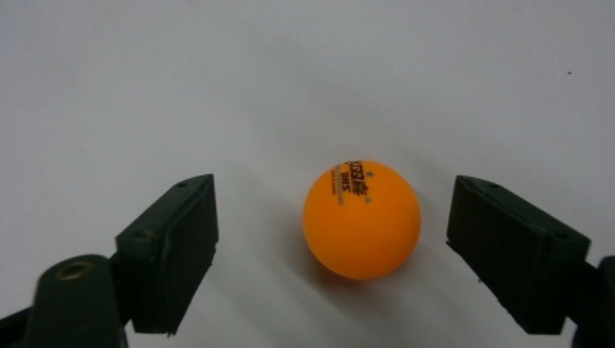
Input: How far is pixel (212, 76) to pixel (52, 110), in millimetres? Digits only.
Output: 77
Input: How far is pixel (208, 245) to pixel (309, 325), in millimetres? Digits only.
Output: 54
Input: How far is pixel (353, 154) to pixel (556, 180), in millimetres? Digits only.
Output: 86
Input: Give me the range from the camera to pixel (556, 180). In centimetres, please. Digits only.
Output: 13.2
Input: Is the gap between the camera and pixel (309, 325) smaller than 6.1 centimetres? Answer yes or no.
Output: No
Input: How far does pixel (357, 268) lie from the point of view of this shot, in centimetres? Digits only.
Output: 9.6
